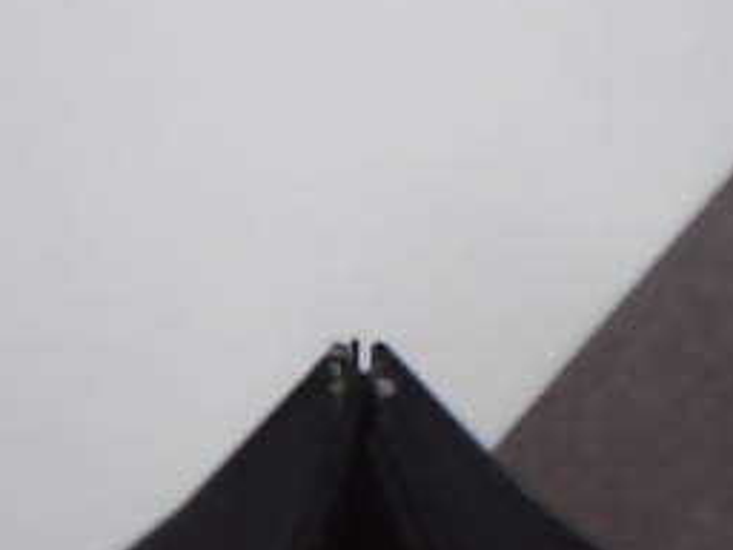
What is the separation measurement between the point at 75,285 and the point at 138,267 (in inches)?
1.70

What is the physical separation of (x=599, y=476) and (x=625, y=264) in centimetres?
23.1

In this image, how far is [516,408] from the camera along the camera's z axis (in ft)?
3.403

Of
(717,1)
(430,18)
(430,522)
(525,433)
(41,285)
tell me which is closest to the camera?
(430,522)

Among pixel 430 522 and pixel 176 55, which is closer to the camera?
pixel 430 522

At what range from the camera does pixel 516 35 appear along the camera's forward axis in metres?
0.993

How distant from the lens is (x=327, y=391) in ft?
0.413

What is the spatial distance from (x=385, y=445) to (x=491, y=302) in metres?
0.905

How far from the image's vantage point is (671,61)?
1106 millimetres

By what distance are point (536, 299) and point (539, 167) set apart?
0.105 meters

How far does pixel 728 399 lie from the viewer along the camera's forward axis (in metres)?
0.931

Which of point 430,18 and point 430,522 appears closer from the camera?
point 430,522

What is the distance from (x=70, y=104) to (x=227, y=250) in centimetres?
14.6

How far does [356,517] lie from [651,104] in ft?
3.340

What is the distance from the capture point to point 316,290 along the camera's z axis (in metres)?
0.910

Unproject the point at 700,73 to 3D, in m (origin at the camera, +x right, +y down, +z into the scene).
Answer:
(0.293, -0.177, 1.131)

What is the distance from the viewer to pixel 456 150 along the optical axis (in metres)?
0.971

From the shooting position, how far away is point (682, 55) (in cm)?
111.5

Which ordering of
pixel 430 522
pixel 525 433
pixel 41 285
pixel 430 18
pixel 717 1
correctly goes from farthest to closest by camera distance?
pixel 717 1
pixel 525 433
pixel 430 18
pixel 41 285
pixel 430 522

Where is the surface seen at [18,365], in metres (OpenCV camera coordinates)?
(-0.207, 0.053, 0.784)

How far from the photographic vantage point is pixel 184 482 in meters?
0.866

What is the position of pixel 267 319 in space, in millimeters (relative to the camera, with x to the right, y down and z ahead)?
(-67, 30, 888)
